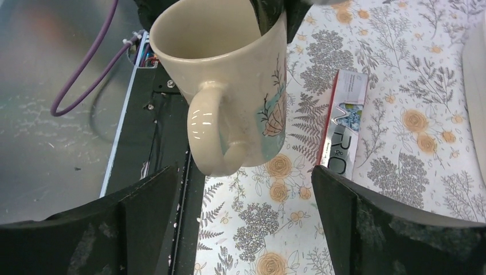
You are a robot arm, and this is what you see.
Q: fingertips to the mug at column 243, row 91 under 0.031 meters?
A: No
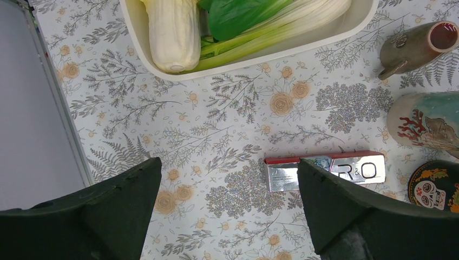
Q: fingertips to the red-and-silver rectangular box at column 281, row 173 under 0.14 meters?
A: No
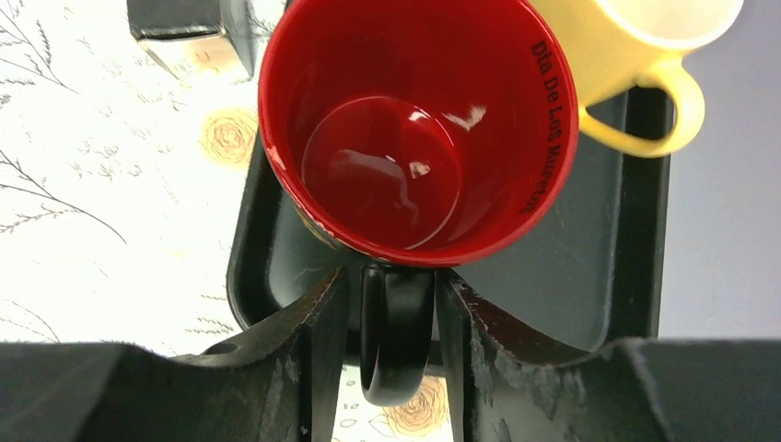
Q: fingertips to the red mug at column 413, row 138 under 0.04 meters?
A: No
